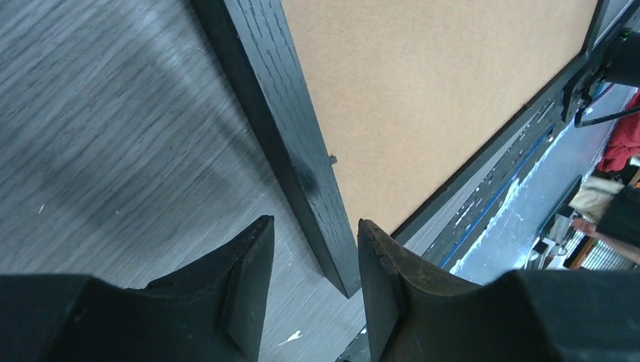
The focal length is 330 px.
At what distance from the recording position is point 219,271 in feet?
0.267

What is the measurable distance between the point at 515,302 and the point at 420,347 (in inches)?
1.28

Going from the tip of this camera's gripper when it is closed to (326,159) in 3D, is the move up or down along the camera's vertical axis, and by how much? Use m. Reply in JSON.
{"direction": "up", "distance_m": 0.029}

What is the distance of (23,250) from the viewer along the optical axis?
0.107m

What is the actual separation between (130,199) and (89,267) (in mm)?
31

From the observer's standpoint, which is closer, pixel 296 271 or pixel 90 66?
pixel 90 66

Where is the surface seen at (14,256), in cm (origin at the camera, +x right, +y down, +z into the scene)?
(-10.1, 2.4, 10.7)

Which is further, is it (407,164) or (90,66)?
(407,164)

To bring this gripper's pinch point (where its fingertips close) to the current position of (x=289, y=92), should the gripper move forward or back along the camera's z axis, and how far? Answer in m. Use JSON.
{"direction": "back", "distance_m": 0.029}

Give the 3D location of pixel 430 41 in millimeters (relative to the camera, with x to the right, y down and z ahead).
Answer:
(57, -74, 168)

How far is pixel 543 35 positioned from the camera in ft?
0.849

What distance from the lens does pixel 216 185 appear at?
5.67 inches

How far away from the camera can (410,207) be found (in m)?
0.240

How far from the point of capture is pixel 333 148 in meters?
0.158

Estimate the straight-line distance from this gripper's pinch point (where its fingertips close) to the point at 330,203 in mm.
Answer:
19

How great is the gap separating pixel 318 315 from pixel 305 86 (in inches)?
7.71

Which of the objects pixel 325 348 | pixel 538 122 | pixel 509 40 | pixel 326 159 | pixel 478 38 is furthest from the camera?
pixel 538 122

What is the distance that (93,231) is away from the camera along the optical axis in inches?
4.69

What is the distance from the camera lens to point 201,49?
115 mm

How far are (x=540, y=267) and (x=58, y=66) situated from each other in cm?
101.3

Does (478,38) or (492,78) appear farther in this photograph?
(492,78)

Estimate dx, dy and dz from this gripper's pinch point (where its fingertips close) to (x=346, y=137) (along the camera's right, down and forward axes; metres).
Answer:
(0.015, -0.040, 0.011)

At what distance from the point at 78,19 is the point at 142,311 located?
0.090 meters

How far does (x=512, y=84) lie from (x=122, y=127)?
274 mm

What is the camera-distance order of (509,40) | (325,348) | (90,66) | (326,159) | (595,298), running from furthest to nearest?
(325,348)
(509,40)
(326,159)
(90,66)
(595,298)

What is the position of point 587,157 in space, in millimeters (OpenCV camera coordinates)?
(582, -56, 700)

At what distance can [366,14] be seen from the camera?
0.134 metres
